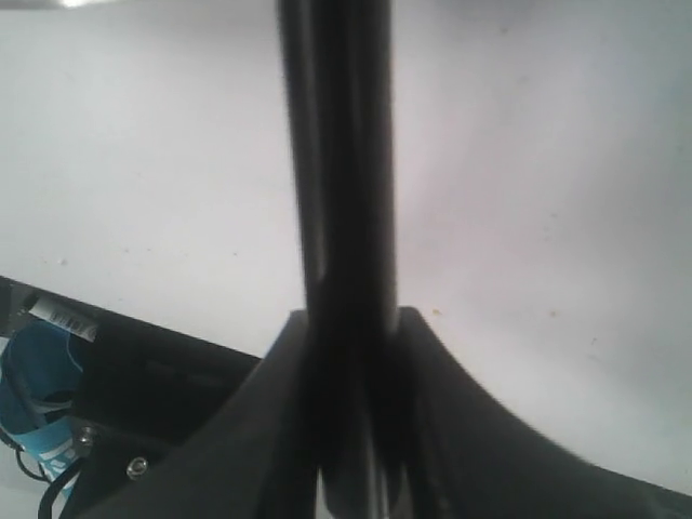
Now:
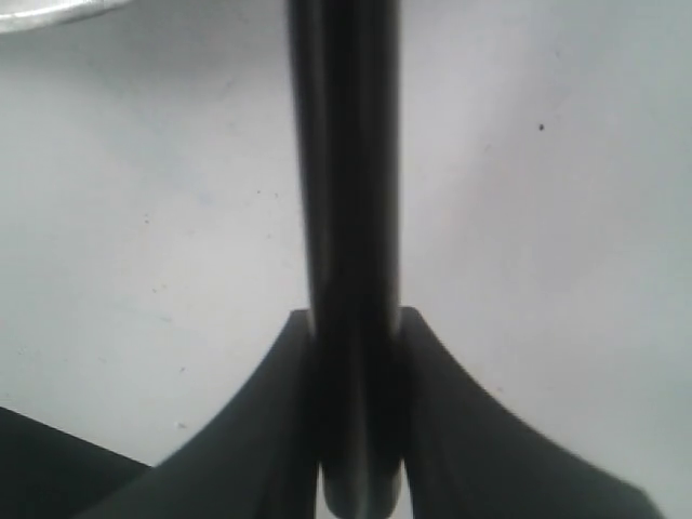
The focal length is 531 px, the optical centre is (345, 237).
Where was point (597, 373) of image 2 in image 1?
out of view
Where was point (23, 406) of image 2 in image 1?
[141, 315]
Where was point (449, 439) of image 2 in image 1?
on the gripper
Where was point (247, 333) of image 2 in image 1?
[431, 206]
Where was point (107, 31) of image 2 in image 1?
out of view
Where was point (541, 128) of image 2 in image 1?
out of view
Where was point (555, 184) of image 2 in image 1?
out of view
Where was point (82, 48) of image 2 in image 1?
out of view
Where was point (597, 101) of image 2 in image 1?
out of view
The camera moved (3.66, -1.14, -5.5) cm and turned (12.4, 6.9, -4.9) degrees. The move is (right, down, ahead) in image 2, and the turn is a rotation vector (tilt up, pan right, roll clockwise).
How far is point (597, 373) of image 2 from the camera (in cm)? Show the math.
Same point in image 1: out of view, so can't triangulate
Estimated depth ≈ 16.2 cm
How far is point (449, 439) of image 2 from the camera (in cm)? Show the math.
Same point in image 1: it moves with the camera, so can't triangulate
Estimated depth ≈ 6.9 cm
